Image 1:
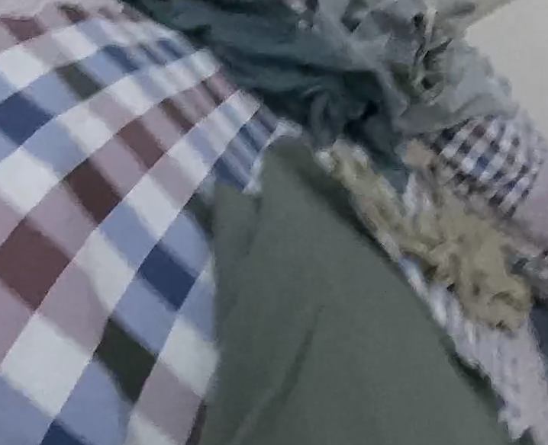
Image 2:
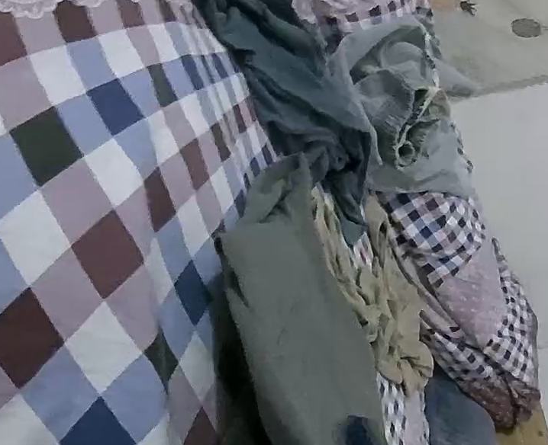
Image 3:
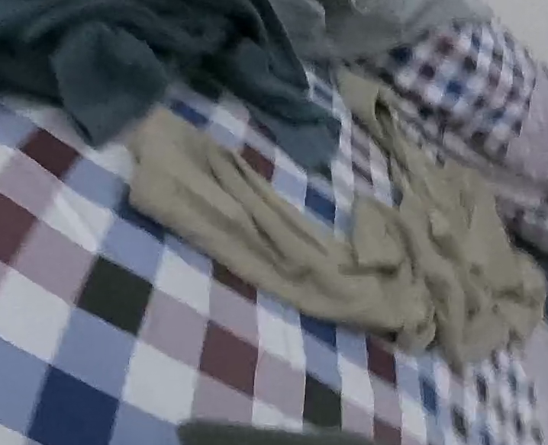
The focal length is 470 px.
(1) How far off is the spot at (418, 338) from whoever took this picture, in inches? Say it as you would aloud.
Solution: Eleven inches.
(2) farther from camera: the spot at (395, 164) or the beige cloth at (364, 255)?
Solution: The spot at (395, 164).
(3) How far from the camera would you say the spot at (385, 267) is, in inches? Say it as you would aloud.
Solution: Eleven inches.
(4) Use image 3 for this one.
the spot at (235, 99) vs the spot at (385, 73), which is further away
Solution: The spot at (385, 73).
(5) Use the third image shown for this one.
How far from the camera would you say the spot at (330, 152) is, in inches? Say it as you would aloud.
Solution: Fourteen inches.
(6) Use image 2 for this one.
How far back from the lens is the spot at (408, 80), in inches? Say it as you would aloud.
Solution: Twenty-nine inches.
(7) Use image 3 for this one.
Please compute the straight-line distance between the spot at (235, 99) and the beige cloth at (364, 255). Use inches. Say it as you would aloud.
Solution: Six inches.
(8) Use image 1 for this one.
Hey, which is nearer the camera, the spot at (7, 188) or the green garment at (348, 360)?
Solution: The spot at (7, 188).
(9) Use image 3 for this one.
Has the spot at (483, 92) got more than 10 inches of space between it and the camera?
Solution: Yes.
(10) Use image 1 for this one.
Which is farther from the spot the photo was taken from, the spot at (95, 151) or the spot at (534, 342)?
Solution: The spot at (534, 342).
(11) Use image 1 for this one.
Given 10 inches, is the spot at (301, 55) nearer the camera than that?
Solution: No.
